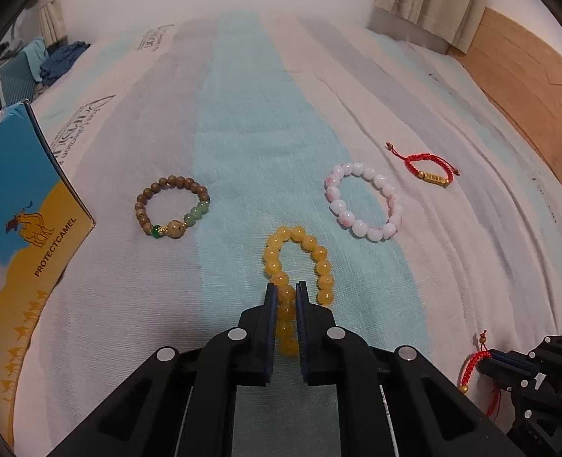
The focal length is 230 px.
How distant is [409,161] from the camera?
222 mm

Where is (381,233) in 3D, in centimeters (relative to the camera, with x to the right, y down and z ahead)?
(7.5, 0.3, 16.1)

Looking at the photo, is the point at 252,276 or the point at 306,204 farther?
the point at 306,204

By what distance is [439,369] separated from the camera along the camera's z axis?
0.371ft

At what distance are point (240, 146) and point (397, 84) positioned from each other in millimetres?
473

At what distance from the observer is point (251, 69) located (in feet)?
1.134

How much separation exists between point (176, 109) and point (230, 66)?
7.49 inches

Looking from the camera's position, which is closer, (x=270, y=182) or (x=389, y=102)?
(x=270, y=182)

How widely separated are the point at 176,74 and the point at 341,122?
314mm

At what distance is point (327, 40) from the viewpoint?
558 millimetres

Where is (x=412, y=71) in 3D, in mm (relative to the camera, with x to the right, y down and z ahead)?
(442, -540, 555)

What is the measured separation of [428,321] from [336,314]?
0.244 feet

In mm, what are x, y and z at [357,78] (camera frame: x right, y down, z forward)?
(157, -313, 389)

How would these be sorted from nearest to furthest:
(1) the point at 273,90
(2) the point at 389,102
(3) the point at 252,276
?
(3) the point at 252,276 < (1) the point at 273,90 < (2) the point at 389,102

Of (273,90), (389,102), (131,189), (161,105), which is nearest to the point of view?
(131,189)

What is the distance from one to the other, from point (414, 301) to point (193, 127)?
10.43 inches

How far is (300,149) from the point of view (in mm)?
213

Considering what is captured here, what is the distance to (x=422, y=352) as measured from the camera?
120 mm

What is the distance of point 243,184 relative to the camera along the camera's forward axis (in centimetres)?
18.0

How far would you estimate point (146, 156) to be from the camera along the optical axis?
0.191m

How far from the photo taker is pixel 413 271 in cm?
15.2

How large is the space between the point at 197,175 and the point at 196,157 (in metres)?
0.026

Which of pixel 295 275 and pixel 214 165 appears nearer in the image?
pixel 295 275
